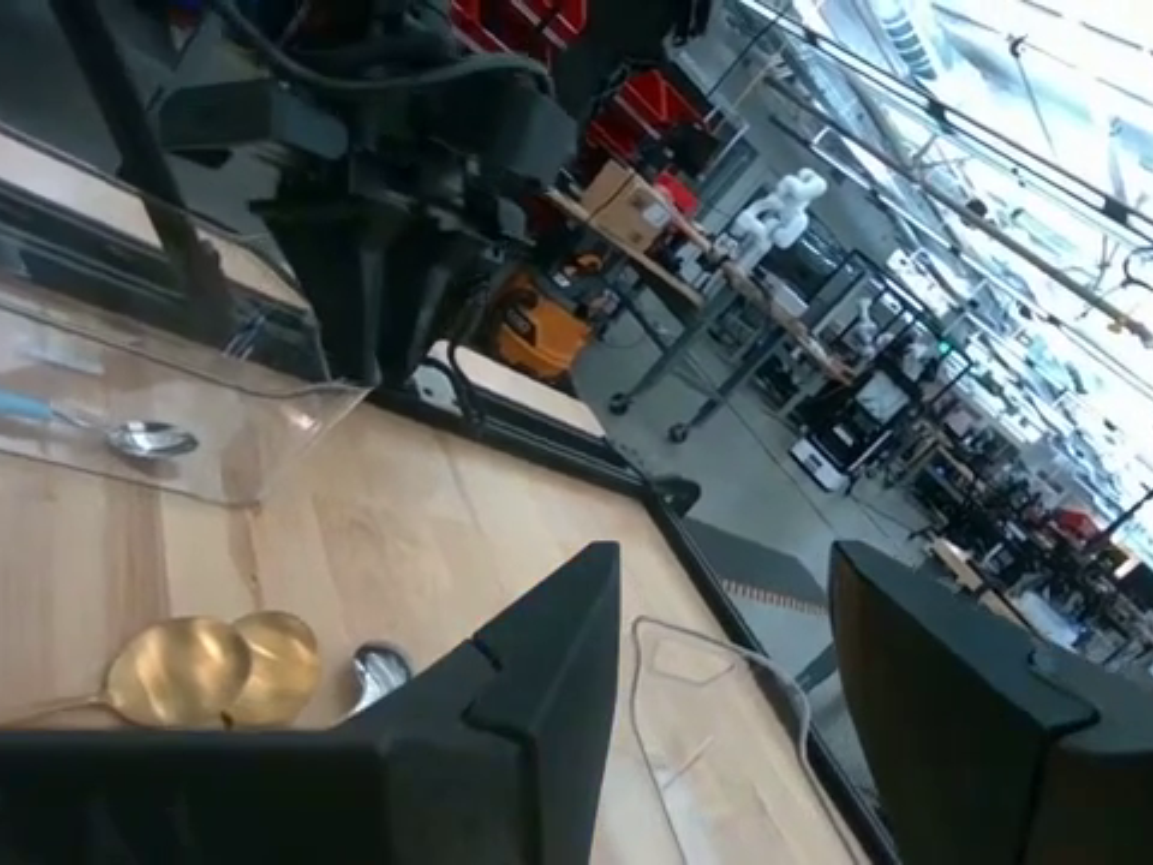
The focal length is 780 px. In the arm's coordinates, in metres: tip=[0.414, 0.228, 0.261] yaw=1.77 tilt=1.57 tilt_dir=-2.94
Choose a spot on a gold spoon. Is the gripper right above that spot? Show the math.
Gold spoon: pixel (176, 673)
Spot straight below the gripper: below the picture
Error right in the picture: about -0.069 m
Error up in the picture: about 0.164 m
Picture right, in the arm's axes = (cos(yaw), sin(yaw)) = (cos(1.77), sin(1.77)) = (-0.198, 0.980)
Picture up, in the arm's axes = (-sin(yaw), cos(yaw)) = (-0.980, -0.198)
Move = error right * picture right + error up * picture up = -0.069 * (-0.198, 0.980) + 0.164 * (-0.980, -0.198) = (-0.147, -0.100) m
New position = tip + move = (0.414, 0.228) + (-0.147, -0.100) = (0.267, 0.128) m
Length of the move = sqrt((-0.147)^2 + (-0.100)^2) = 0.178 m
Lined up (within 0.02 m)? 0.178 >= 0.02, so no
